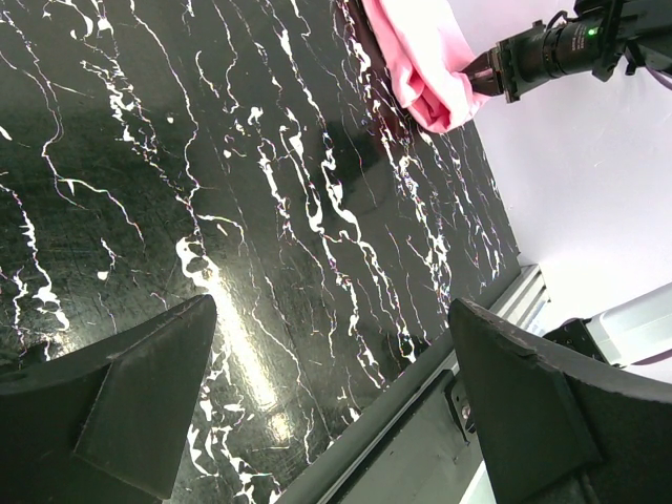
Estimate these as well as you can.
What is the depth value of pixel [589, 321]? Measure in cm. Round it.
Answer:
~44 centimetres
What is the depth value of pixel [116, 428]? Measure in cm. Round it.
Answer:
~8 centimetres
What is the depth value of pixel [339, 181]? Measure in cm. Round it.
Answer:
~42 centimetres
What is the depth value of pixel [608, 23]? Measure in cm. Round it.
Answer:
~44 centimetres
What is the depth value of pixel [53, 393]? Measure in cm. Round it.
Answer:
~7 centimetres
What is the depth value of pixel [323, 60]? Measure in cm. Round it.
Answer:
~44 centimetres
